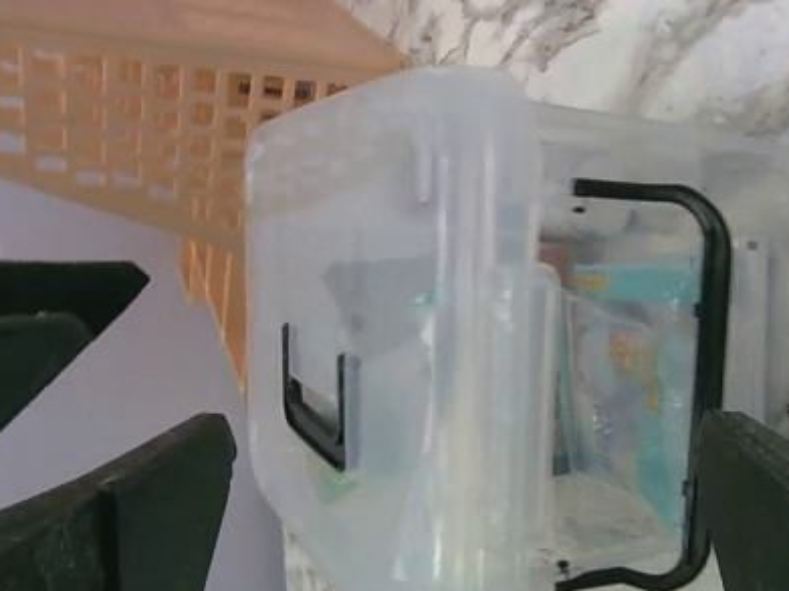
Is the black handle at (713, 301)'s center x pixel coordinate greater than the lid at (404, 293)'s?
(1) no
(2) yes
(2) yes
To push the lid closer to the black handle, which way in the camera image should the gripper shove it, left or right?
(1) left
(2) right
(2) right
